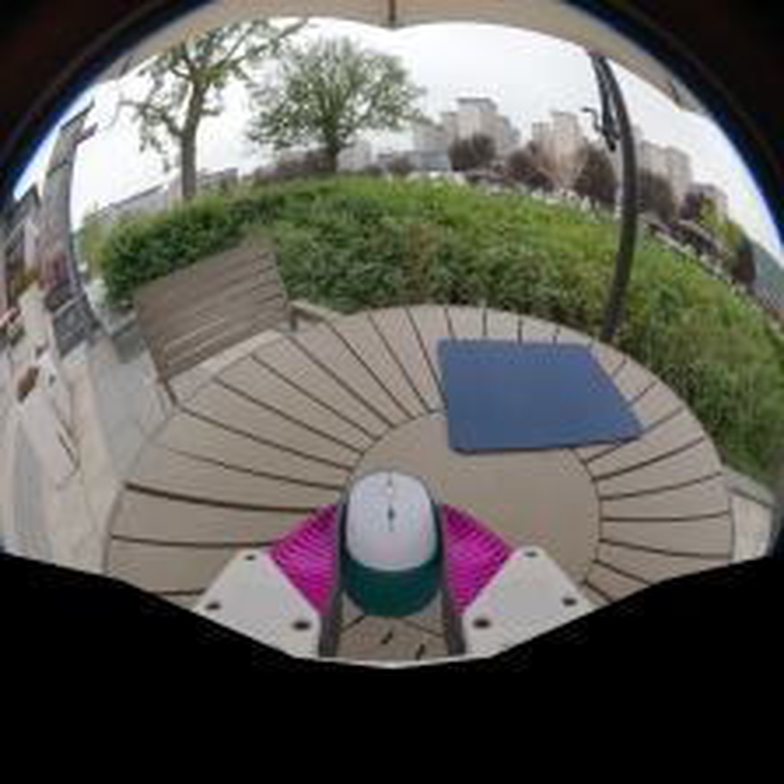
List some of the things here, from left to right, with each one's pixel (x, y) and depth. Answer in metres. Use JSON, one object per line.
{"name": "brown slatted chair", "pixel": [218, 302], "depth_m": 0.753}
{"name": "dark blue mouse pad", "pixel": [498, 397], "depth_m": 0.340}

